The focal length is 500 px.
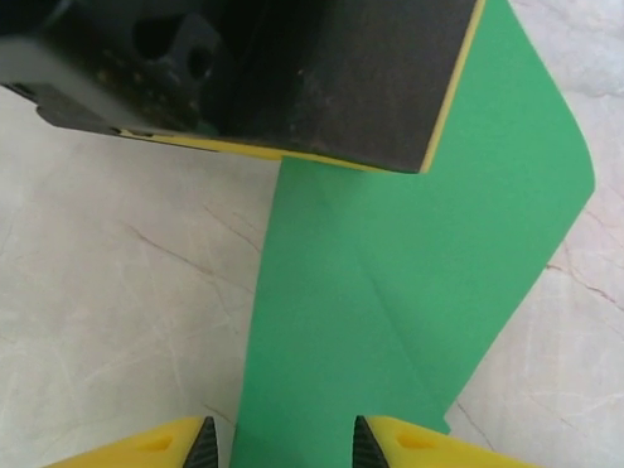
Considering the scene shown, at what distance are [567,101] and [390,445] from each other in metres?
0.18

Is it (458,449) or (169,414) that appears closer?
(458,449)

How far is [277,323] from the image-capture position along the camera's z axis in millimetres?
140

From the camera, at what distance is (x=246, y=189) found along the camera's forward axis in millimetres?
150

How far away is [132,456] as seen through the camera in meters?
0.07

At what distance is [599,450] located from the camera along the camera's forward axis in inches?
6.28

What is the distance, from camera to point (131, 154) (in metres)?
0.14

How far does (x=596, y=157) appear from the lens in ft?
0.65

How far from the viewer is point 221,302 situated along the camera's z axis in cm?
13.7

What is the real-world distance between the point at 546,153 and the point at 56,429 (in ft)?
0.60

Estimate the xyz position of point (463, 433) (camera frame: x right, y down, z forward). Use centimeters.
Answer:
(4.5, 5.9, 14.7)

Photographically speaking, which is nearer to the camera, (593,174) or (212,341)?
(212,341)

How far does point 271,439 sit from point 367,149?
97 millimetres

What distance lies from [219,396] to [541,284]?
4.49 inches

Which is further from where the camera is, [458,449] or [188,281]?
[188,281]

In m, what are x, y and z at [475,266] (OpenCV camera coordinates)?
(0.053, 0.011, 0.164)

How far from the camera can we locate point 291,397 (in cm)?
13.4
